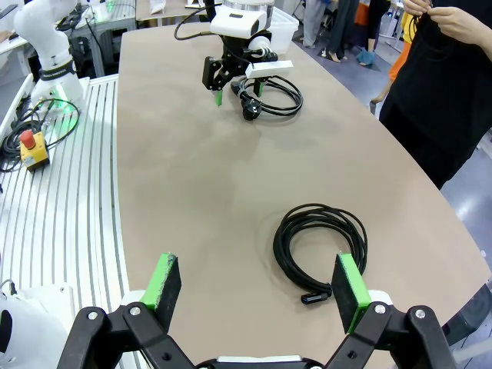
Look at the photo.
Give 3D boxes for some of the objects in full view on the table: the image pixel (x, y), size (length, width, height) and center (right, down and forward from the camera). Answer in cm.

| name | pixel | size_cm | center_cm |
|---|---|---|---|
| coiled black cable | [306, 216] | [15.9, 13.7, 2.1] | [11.2, 8.0, 38.3] |

